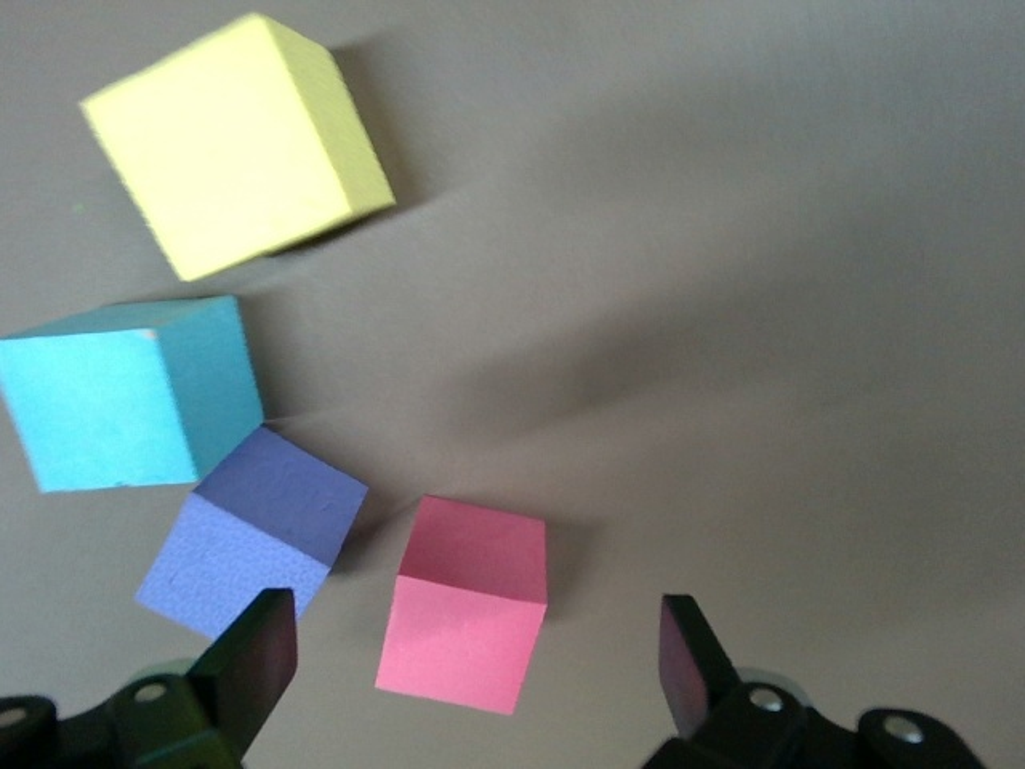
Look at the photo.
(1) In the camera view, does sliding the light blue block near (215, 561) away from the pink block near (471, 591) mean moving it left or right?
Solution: left
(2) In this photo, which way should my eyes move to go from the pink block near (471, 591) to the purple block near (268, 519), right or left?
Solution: left
